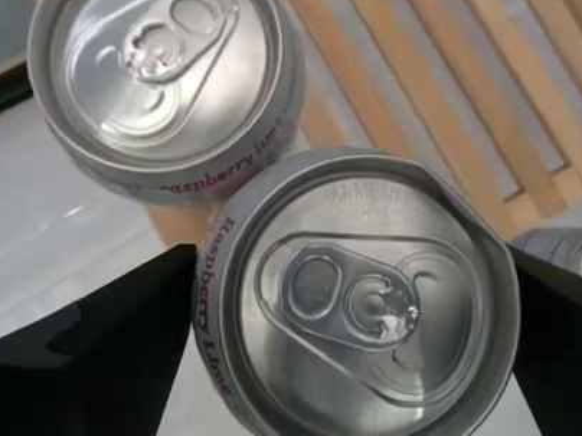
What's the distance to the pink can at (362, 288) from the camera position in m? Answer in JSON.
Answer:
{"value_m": 0.084}
